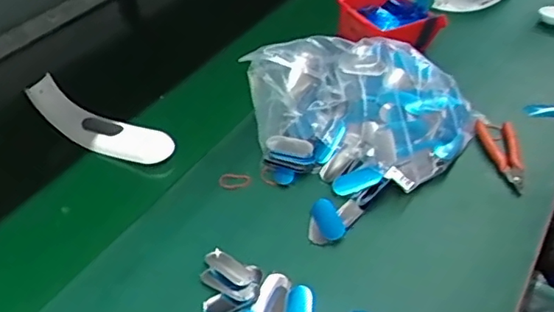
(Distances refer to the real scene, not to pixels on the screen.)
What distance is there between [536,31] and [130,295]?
29.39 inches

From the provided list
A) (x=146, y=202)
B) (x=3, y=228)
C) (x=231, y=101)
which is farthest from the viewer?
(x=231, y=101)

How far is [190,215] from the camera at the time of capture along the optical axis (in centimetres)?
63.7

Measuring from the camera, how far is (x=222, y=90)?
785 mm

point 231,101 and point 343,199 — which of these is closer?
point 343,199

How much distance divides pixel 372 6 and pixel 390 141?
0.325 m

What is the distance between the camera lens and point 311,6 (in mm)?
1055

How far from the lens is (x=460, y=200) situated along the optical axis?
0.651 metres

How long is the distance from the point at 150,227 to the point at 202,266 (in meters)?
0.075

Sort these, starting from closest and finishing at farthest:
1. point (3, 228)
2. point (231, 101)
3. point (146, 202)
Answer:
point (3, 228) → point (146, 202) → point (231, 101)

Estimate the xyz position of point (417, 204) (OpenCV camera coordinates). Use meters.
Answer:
(0.157, 0.055, 0.639)

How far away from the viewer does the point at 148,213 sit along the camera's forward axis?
62.2 centimetres

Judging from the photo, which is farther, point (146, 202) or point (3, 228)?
point (146, 202)

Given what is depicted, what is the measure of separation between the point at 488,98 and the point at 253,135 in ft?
1.477

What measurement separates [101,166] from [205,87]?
0.608ft

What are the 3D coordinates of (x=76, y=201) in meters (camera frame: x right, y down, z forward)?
(-0.227, 0.052, 0.648)

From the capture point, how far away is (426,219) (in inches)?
25.09

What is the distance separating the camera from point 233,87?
30.77 inches

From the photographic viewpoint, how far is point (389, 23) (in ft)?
2.989

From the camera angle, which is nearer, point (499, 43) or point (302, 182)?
point (302, 182)

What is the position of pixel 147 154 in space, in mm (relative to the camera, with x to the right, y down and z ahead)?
(-160, -1, 706)

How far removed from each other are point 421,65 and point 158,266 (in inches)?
15.13

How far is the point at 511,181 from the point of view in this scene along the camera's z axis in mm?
674
